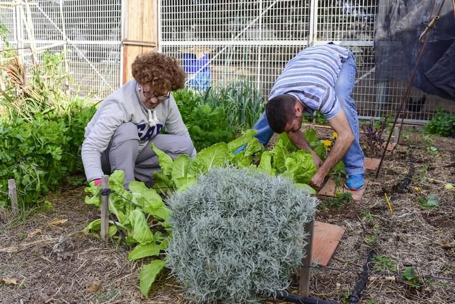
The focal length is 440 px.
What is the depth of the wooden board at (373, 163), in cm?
437.9
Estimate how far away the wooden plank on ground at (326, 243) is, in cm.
266.4
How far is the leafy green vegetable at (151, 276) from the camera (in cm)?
217.8
